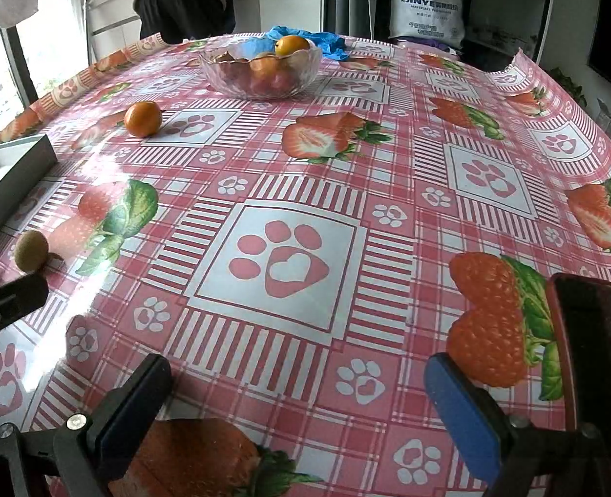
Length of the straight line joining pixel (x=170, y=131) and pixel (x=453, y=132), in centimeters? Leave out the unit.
25.4

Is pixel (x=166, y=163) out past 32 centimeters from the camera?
no

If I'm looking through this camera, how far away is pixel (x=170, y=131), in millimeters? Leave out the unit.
234

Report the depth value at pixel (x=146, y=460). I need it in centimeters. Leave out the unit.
8.0

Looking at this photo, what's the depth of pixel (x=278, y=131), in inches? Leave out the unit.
8.8

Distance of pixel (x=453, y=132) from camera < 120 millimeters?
no

